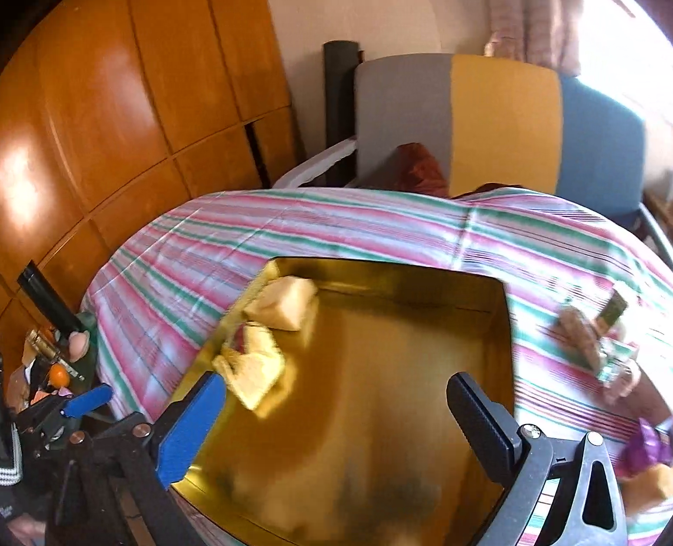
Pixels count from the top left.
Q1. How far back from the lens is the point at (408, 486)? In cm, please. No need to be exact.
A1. 15 cm

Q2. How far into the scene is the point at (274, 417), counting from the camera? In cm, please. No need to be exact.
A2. 22 cm

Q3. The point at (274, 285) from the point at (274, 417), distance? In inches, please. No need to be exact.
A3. 6 in

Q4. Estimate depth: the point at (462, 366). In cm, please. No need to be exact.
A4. 22 cm

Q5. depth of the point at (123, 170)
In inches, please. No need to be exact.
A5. 24 in

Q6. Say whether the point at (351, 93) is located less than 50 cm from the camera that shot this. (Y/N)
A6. N

